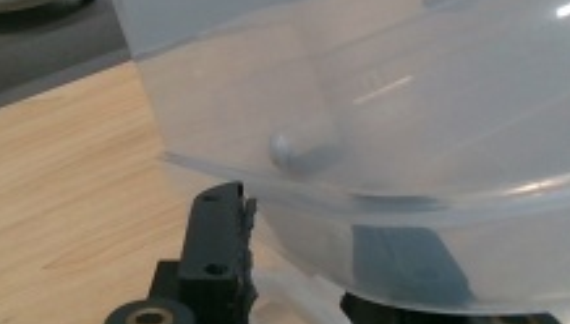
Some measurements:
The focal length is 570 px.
Of pixel (11, 314) and pixel (45, 69), the more distant from the viewpoint is pixel (45, 69).
Of pixel (1, 147) and pixel (27, 254), the more distant from the viewpoint is pixel (1, 147).
Of pixel (11, 145) and pixel (168, 236), the more distant from the viewpoint is pixel (11, 145).
Pixel (14, 176) has a depth from the camera of 379 millimetres.
The real-world distance between pixel (14, 176) and pixel (11, 314) is approximately 117 millimetres.
From pixel (27, 254) to pixel (1, 147) it is 114 millimetres.
